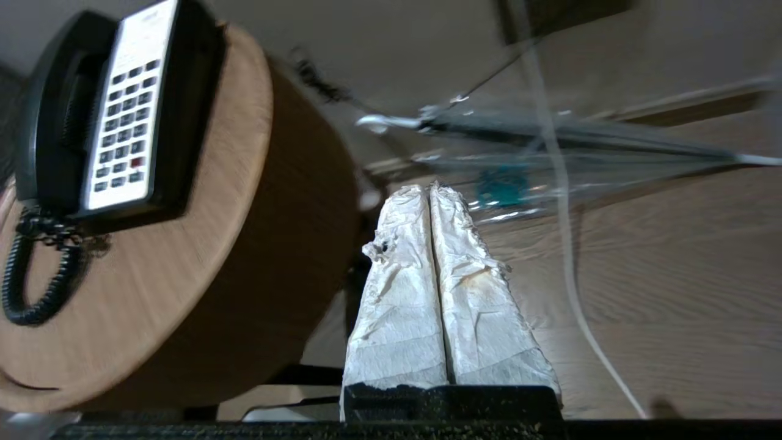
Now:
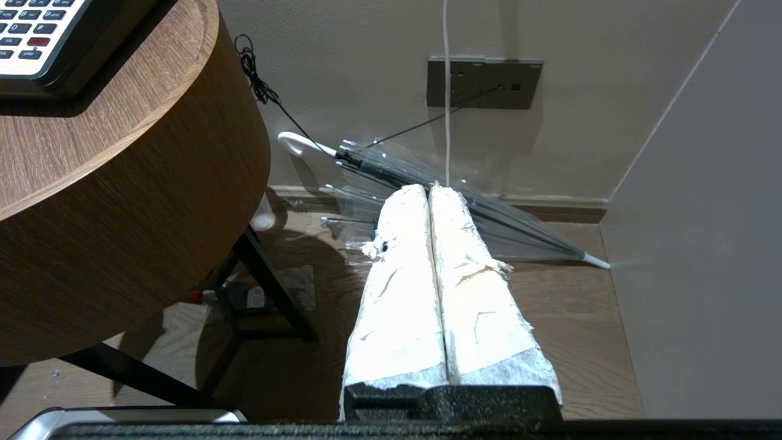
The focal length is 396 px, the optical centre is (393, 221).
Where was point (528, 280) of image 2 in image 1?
[668, 200]
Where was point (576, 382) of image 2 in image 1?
[751, 309]
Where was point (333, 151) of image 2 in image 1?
[415, 122]
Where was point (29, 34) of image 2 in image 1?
[129, 156]
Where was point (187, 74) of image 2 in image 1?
[258, 148]
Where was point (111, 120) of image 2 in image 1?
[211, 214]
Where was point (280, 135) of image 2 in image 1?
[358, 123]
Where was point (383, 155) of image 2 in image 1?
[469, 112]
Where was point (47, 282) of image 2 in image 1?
[213, 360]
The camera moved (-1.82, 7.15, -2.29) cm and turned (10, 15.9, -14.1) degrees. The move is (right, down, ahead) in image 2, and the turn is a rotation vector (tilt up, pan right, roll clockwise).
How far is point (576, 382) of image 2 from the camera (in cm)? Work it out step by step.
Same point in image 1: (751, 309)
Lens distortion: small
With the camera's turn undone = (751, 309) rotated by (-10, -15.9, 14.1) degrees = (570, 427)
Parallax in y = 427 - 382 = 45 px
Pixels from centre = 427 - 221 = 206 px
Depth = (focal length * move down - pixels from centre * move ahead) / parallax = (396 * 7.15 - 206 * (-2.29)) / 45 = (2831.4 - (-471.74)) / 45 = 3303.14 / 45 = 73.4 cm
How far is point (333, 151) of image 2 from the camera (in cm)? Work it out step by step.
Same point in image 1: (415, 122)
Lens distortion: small
With the camera's turn undone = (415, 122) rotated by (-10, -15.9, 14.1) degrees = (320, 186)
Parallax in y = 186 - 151 = 35 px
Pixels from centre = 186 - 221 = -35 px
Depth = (focal length * move down - pixels from centre * move ahead) / parallax = (396 * 7.15 - (-35) * (-2.29)) / 35 = (2831.4 - 80.15) / 35 = 2751.25 / 35 = 78.6 cm
